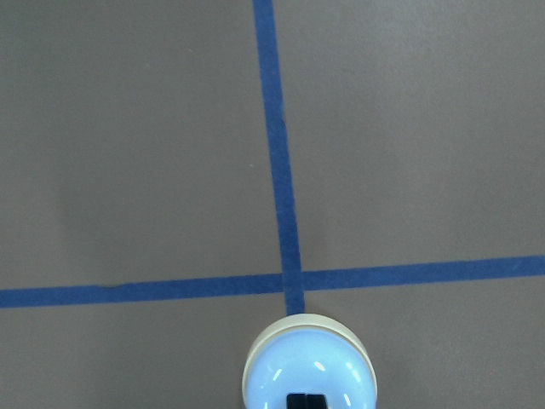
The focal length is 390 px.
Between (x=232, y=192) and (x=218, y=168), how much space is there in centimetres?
1.5

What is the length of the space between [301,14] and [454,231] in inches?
5.18

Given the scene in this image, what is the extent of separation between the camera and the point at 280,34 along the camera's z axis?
0.20 metres

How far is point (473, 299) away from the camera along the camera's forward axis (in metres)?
0.19

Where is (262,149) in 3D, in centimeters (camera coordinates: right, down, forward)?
(-0.5, -2.7, 19.8)

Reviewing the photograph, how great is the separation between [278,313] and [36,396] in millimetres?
138

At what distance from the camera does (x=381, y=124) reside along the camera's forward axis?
194 mm

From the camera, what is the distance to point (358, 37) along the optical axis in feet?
0.64

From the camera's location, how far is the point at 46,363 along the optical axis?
208 mm

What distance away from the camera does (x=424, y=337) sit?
0.20 m

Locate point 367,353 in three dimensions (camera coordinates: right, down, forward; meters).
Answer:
(0.048, 0.075, 0.197)

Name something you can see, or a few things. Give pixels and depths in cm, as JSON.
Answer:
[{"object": "bell", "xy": [285, 367], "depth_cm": 16.9}]

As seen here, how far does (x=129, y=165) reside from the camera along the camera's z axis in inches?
7.96

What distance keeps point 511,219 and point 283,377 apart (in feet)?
0.43

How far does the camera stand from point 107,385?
206 mm
